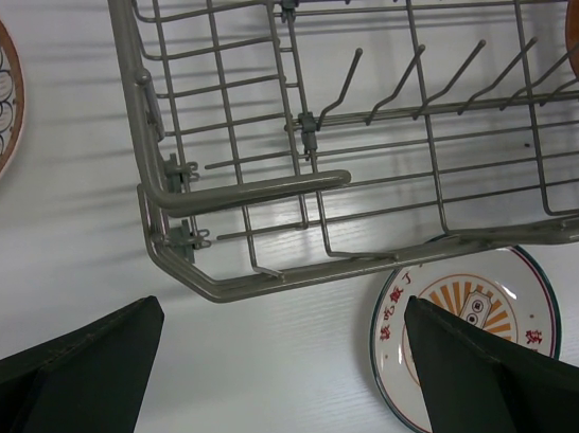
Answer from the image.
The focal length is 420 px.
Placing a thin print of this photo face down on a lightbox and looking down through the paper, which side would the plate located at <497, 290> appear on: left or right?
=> Left
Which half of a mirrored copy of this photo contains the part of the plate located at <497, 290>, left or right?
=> Left
